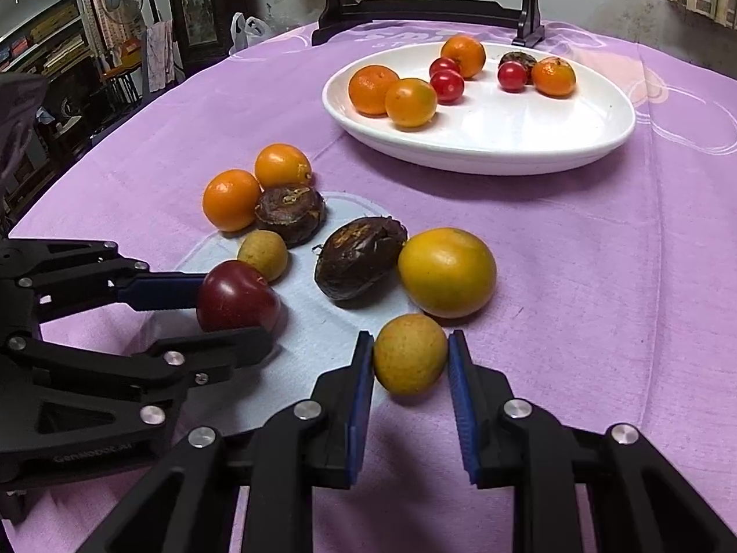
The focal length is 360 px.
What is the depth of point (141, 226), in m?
0.218
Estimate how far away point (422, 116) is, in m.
0.240
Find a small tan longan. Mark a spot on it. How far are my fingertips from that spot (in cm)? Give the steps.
Where the fingertips would meet: pixel (416, 351), depth ≈ 12.9 cm
Small tan longan: pixel (411, 354), depth ≈ 10.8 cm
Forward = object depth − fingertip depth = 10.8 − 12.9 = -2.1 cm
Right of the fingertips ≈ -0.2 cm
Down from the fingertips ≈ -0.5 cm
Total distance = √(forward² + right² + down²) = √((-2.1)² + (-0.2)² + (-0.5)²) = 2.2 cm
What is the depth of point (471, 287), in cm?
13.6
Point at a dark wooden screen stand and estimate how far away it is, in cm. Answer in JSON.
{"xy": [426, 9], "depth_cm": 45.8}
